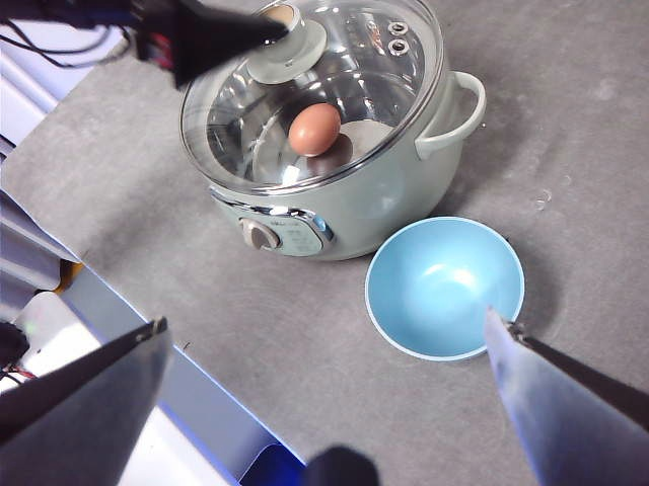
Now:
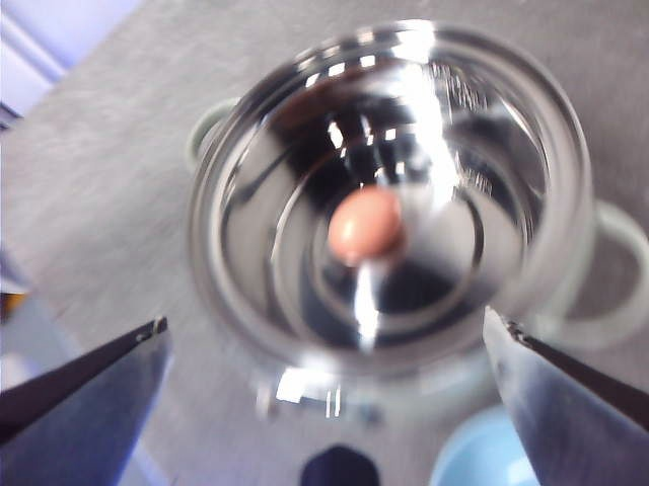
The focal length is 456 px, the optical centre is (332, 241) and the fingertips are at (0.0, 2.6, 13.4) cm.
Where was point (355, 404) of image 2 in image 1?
[310, 213]
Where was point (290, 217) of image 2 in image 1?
[266, 137]
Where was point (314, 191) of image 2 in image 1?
[283, 121]
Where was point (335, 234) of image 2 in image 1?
[295, 134]
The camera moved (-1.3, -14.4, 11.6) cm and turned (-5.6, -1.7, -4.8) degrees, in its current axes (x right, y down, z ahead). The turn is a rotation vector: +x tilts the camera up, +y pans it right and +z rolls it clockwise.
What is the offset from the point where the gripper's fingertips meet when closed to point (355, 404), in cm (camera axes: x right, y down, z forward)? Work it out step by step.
Same point in image 1: (310, 213)
Lens distortion: small
With the camera's turn undone = (310, 213) rotated by (5.6, 1.7, 4.8) degrees = (328, 167)
Disparity in y = 167 - 404 = -237 px
Pixels from centre = 167 - 241 = -74 px
Depth = (focal length · move down - pixels from centre · move ahead) / disparity = (456 · (-14.4) - (-74) · 11.6) / (-237) = (-6566.4 - (-858.4)) / (-237) = -5708 / (-237) = 24.1 cm
Right of the camera = (x - centre x) · depth / focal length = (355 - 332) · 24.1 / 456 = 1.2 cm
Down from the camera = (y - centre y) · depth / focal length = (404 - 241) · 24.1 / 456 = 8.6 cm
Offset = (right, down, depth) - fingertips = (1.2, 8.6, 24.1) - (0.0, 2.6, 13.4) = (1.2, 6.0, 10.7) cm
Would closing now pinch that exact spot? no
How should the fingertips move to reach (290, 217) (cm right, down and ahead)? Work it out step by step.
Same point in image 1: (266, 137)
Lens distortion: small
With the camera's turn undone = (266, 137) rotated by (5.6, 1.7, 4.8) degrees = (289, 85)
Disparity in y = 85 - 217 = -132 px
Pixels from centre = 85 - 241 = -156 px
Depth = (focal length · move down - pixels from centre · move ahead) / disparity = (456 · (-14.4) - (-156) · 11.6) / (-132) = (-6566.4 - (-1809.6)) / (-132) = -4756.8 / (-132) = 36.0 cm
Right of the camera = (x - centre x) · depth / focal length = (290 - 332) · 36.0 / 456 = -3.3 cm
Down from the camera = (y - centre y) · depth / focal length = (217 - 241) · 36.0 / 456 = -1.9 cm
Offset = (right, down, depth) - fingertips = (-3.3, -1.9, 36.0) - (0.0, 2.6, 13.4) = (-3.3, -4.5, 22.6) cm
Would closing now pinch that exact spot? no
